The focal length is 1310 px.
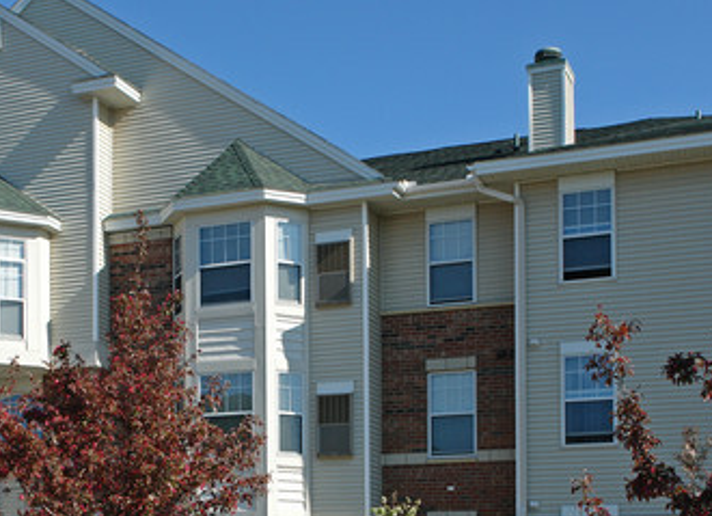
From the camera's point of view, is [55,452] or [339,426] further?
[339,426]

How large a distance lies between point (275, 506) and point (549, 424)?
5.25 meters

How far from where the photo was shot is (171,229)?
26.3 metres

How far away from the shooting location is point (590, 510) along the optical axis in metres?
10.2

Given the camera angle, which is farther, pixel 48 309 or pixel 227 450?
pixel 48 309

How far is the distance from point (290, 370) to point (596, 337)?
15.2m

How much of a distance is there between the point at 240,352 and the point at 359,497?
11.6ft

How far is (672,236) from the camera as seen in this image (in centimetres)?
2377

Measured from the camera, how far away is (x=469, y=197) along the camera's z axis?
2529cm

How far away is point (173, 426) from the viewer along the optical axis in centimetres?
1073

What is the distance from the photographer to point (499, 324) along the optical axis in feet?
82.1

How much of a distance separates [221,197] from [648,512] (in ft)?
31.8

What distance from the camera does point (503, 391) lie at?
24709mm

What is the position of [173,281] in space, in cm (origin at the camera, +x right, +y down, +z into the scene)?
(-367, 47, 2620)

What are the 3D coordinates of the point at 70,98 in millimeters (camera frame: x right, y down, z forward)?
(-6001, -3358, 27387)

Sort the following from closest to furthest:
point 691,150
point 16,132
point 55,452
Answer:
point 55,452 → point 691,150 → point 16,132

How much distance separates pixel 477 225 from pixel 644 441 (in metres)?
16.0

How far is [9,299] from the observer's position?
26.3 metres

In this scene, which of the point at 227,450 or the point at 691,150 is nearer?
the point at 227,450

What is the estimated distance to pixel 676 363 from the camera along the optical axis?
392 inches

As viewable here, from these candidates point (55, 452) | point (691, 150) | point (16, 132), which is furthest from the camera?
point (16, 132)

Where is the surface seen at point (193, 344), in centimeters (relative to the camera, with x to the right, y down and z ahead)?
(-313, 165, 2498)

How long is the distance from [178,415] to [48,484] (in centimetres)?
123
